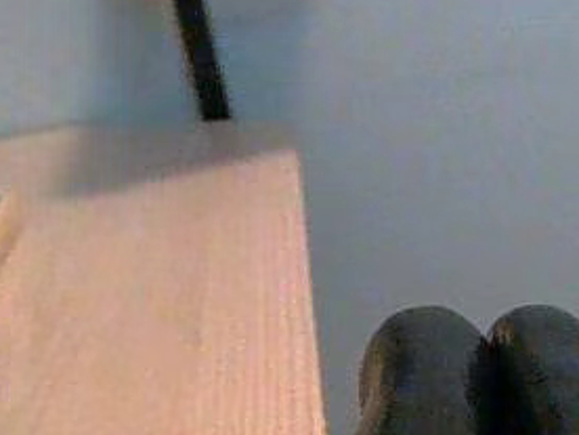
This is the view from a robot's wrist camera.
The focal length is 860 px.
Input: Length of the straight line joining the point at x=210, y=301 and the point at x=116, y=404 in inches? Tell me briefly.
Output: Around 3 inches.
Input: How far away does the point at x=131, y=261 sit from the point where this was shot in inches? Tell me briefly.
Output: It's about 17 inches away.
Input: How far do you reckon the point at x=296, y=368 is from the point at x=185, y=318 in inches? Tell me briefly.
Output: I'd say 3 inches.
Input: Who's farther from the camera here, the point at x=116, y=404 or the point at x=210, y=301? Tell me briefly.
Output: the point at x=210, y=301
Input: Say whether the point at x=87, y=333 is located less than 8.4 inches from the camera that shot this.
Output: no
Input: Give the depth of the point at x=32, y=213 relative to the camera. I need it in inches. Tell me briefly.
Output: Somewhere near 21 inches.
Input: The point at x=185, y=318: more than 20 inches from the lens or not?
Output: no
Input: Can you tell how far the point at x=296, y=368 is from the camera in inches? Tell me briefly.
Output: Estimated at 12 inches.
